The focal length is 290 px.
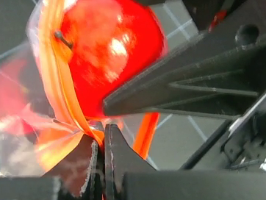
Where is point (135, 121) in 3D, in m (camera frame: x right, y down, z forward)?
(0.003, 0.032, 0.443)

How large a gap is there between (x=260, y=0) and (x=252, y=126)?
1.472ft

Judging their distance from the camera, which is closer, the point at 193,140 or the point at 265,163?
the point at 193,140

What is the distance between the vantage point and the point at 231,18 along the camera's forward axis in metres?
0.12

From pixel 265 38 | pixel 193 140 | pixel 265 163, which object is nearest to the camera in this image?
pixel 265 38

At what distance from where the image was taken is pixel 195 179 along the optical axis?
3.6 cm

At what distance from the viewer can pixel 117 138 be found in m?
0.11

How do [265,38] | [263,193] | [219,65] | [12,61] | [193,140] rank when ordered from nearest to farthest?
[263,193] < [265,38] < [219,65] < [12,61] < [193,140]

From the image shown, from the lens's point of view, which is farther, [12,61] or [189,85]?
[12,61]

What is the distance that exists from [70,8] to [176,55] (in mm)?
75

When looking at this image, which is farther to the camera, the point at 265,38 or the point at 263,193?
the point at 265,38

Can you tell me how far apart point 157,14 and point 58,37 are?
0.39 m

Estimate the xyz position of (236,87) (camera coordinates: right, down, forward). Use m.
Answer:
(0.052, -0.006, 0.152)

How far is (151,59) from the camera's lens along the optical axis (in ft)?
0.52

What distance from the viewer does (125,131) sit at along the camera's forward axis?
1.390 feet

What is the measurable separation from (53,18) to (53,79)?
0.04 m

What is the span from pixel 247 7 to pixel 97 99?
8.4 cm

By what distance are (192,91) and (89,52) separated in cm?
5.9

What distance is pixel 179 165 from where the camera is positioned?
0.46 metres

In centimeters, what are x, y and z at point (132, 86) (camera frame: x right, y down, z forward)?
(0.0, -0.6, 14.5)

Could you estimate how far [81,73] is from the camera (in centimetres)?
15.6

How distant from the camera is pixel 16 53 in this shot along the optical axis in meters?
0.39

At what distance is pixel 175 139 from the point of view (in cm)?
46.5
